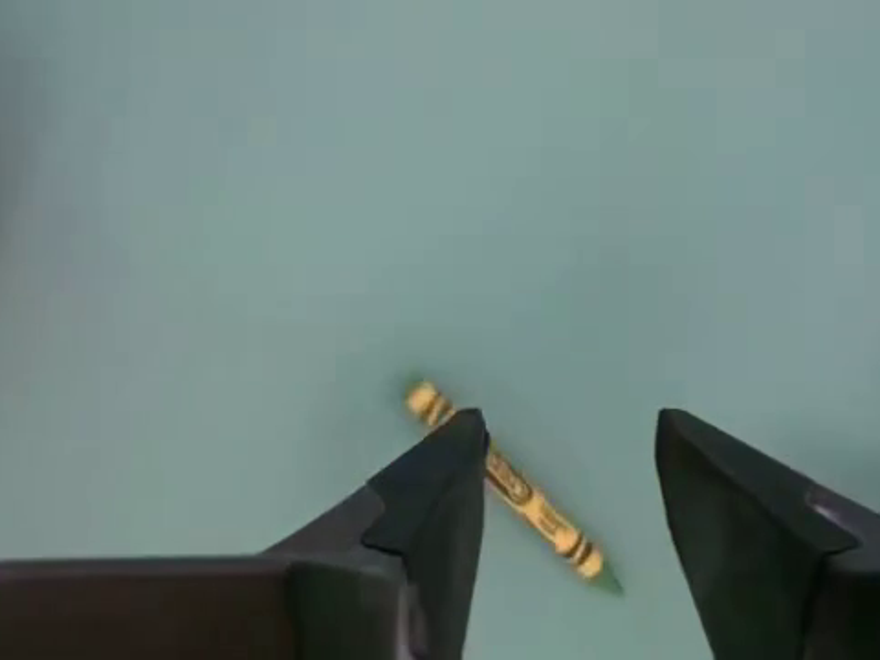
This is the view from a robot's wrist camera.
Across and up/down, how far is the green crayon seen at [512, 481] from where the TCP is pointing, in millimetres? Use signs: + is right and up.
-12, -53
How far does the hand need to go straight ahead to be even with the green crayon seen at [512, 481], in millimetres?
65
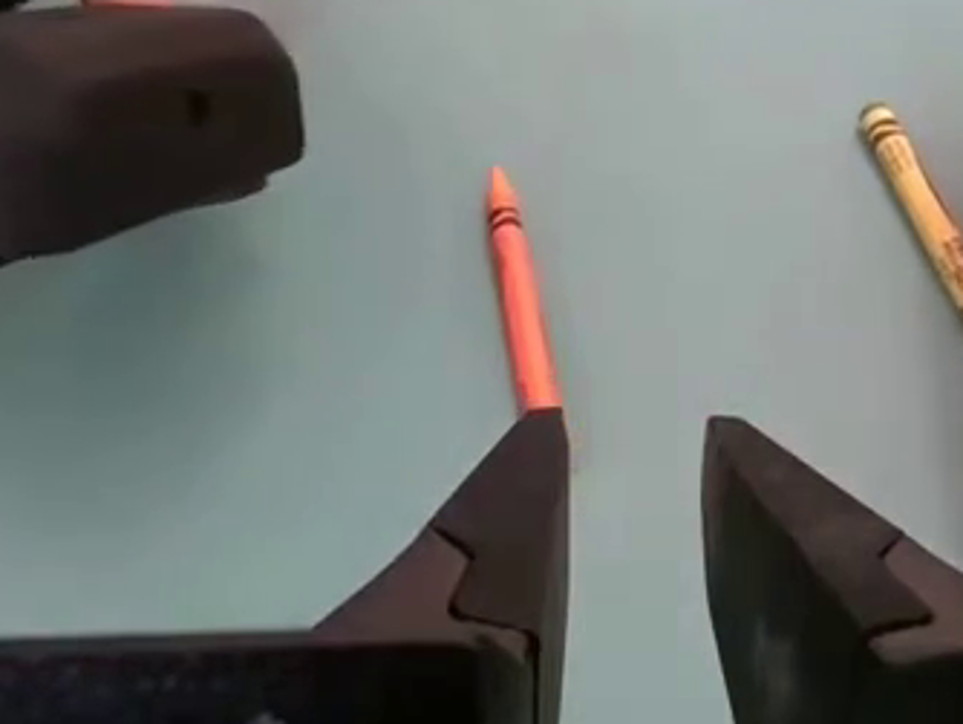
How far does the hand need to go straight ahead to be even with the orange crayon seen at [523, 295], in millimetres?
116
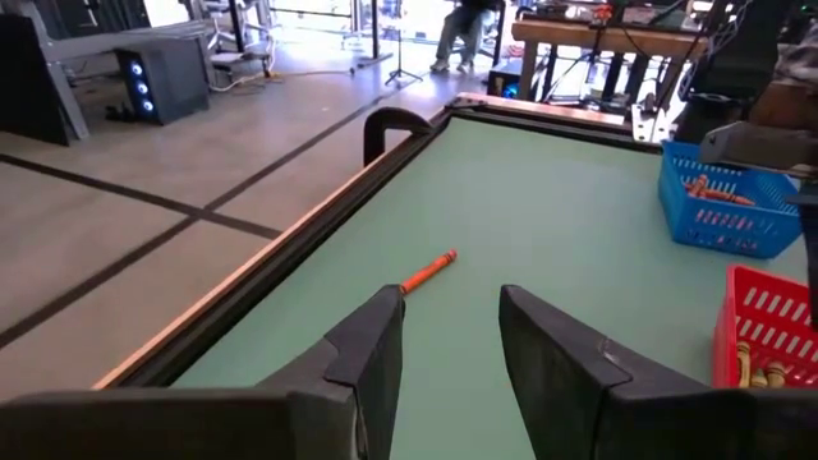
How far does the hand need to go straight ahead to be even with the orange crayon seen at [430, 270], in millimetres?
241
